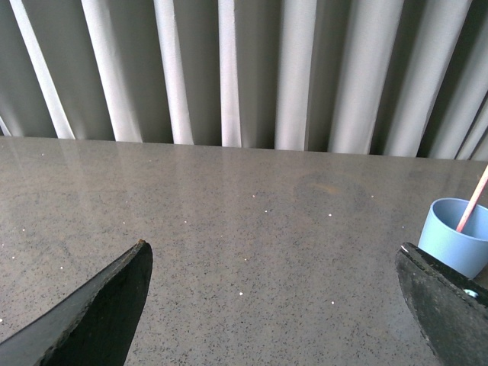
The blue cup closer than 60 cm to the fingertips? yes
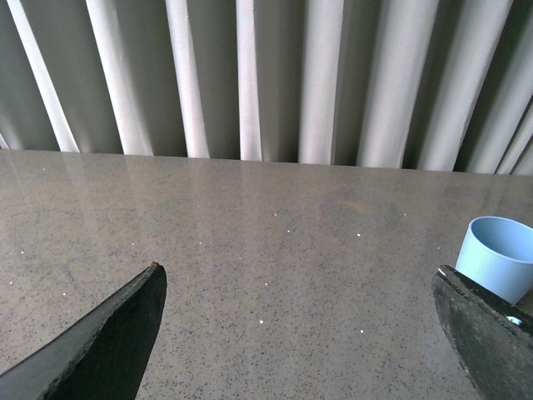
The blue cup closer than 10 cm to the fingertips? no
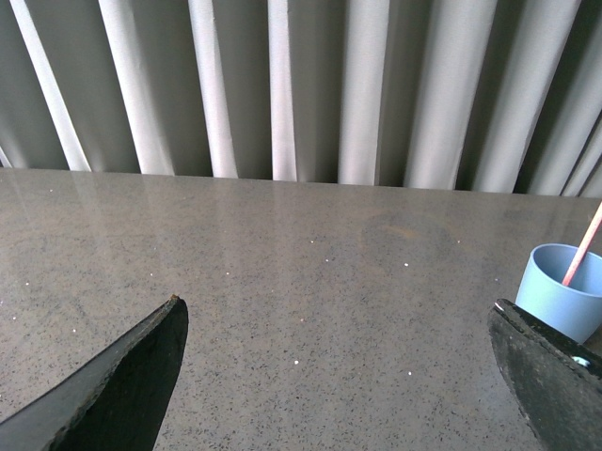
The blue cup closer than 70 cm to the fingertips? yes
